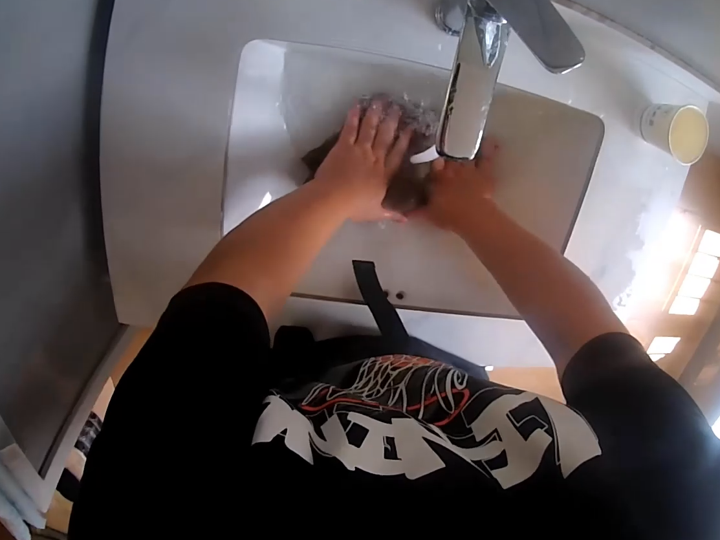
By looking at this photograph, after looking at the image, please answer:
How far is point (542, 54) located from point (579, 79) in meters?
0.226

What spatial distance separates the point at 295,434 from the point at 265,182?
1.177 feet

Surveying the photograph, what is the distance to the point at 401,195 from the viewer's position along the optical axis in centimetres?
52.4

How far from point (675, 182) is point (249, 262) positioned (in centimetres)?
56.5

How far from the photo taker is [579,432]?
0.721 ft

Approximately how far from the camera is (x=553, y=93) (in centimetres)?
38.4

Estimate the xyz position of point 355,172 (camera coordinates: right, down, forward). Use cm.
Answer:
(-0.8, -12.3, 49.6)

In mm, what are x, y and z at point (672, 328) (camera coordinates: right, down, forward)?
(1597, 323, 1584)

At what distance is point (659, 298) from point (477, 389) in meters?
1.801

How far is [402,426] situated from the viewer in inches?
9.98

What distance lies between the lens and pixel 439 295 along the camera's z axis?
53.0 centimetres

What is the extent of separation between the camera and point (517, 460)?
229 millimetres

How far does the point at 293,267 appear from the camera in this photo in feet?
1.156

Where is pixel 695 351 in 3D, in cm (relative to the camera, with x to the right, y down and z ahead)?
(190.0, 50.1, 165.8)

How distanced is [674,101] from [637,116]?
0.075m

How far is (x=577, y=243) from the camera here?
0.474 meters

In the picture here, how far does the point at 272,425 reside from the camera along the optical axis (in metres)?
0.223

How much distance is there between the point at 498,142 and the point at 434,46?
20.3 centimetres
